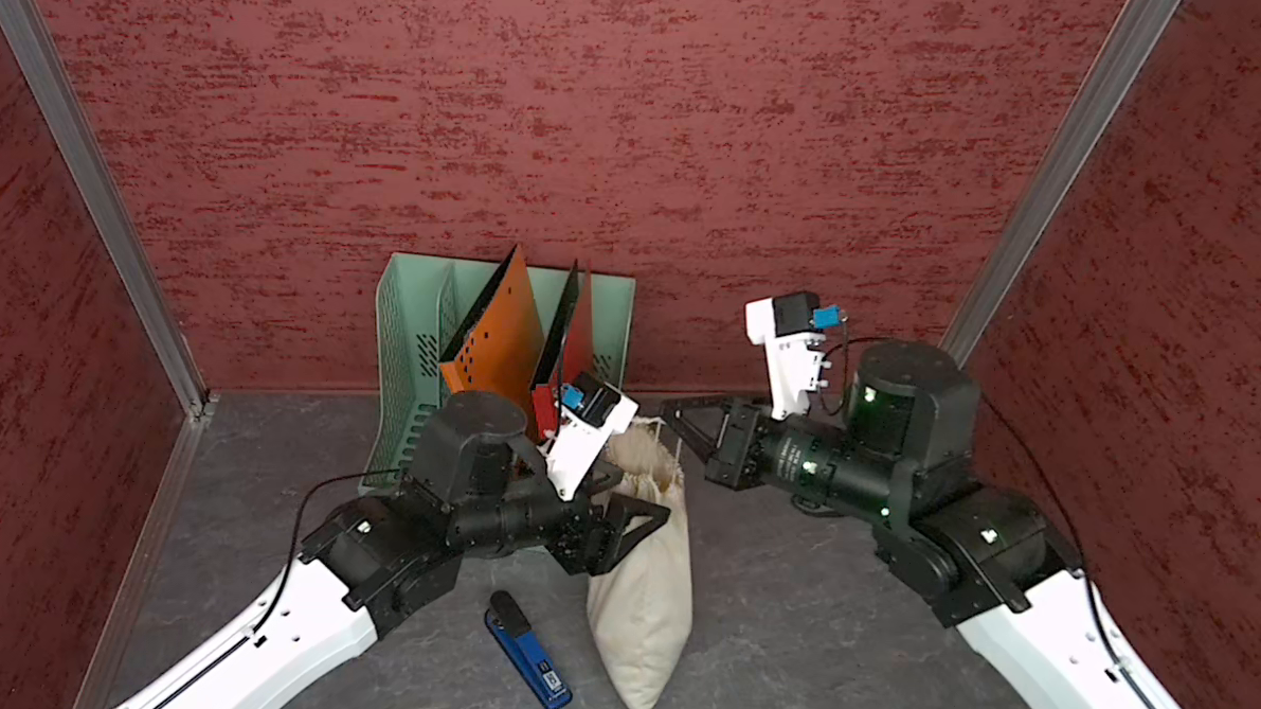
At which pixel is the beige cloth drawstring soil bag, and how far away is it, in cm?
(641, 602), 80.6 cm
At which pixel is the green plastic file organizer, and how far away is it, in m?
(422, 302), 1.052 m
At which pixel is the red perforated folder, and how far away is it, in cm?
(569, 356), 83.7 cm
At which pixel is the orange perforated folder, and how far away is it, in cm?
(505, 341), 95.6 cm
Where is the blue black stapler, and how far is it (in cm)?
(524, 649), 91.3 cm
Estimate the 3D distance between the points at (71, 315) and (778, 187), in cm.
90.1
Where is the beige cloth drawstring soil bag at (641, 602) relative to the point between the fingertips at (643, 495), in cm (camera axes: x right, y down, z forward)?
1.9, 11.7, 14.0
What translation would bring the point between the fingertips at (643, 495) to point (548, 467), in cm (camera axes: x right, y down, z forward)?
-8.3, -2.4, -5.2
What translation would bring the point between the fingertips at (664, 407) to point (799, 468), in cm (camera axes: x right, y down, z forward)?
7.9, 5.1, -9.6
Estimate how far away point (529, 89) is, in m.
0.887
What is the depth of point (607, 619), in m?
0.832
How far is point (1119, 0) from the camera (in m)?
0.823
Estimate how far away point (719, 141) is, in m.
0.938
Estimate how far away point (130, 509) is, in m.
1.091
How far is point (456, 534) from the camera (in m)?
0.543
